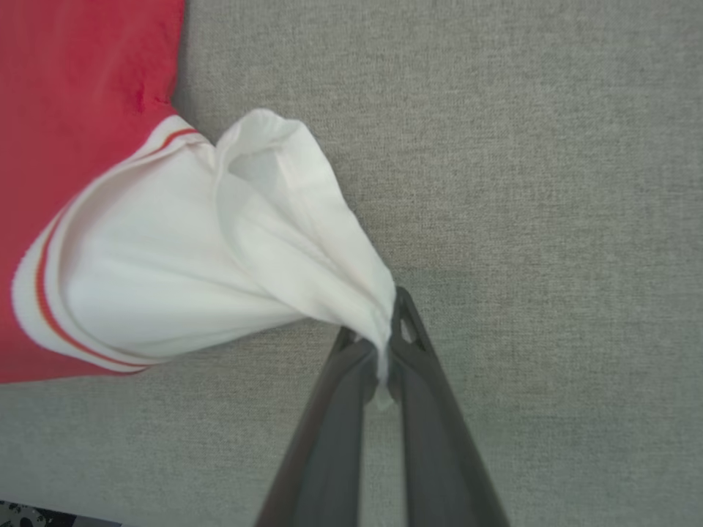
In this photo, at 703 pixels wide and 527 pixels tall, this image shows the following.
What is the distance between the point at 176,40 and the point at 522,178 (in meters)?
0.167

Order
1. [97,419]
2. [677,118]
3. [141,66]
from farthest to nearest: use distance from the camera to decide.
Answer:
[97,419], [141,66], [677,118]

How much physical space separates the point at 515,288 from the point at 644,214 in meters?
0.060

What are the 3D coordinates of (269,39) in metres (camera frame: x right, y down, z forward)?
(-0.037, -0.100, 0.160)

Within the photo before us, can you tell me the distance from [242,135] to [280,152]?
0.046 feet

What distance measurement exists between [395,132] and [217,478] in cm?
18.3

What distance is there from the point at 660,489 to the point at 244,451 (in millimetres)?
186

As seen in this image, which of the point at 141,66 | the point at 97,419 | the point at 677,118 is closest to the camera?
the point at 677,118

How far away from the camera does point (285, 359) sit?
0.165 metres

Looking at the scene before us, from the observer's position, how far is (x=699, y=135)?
0.441 feet

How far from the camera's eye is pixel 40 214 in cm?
16.7

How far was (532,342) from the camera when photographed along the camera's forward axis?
0.483ft

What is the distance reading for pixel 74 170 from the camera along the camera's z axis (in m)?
0.164

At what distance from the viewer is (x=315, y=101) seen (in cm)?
15.7

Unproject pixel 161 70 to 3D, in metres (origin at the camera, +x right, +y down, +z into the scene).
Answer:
(-0.085, -0.087, 0.162)

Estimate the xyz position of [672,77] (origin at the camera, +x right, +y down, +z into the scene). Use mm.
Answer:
(132, -77, 136)

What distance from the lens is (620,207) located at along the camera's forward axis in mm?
140

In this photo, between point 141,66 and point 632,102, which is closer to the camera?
point 632,102

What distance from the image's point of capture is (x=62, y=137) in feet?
0.544

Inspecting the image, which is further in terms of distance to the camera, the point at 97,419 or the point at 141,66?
the point at 97,419

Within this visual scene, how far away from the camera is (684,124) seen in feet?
0.444

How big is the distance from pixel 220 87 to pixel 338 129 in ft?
0.193
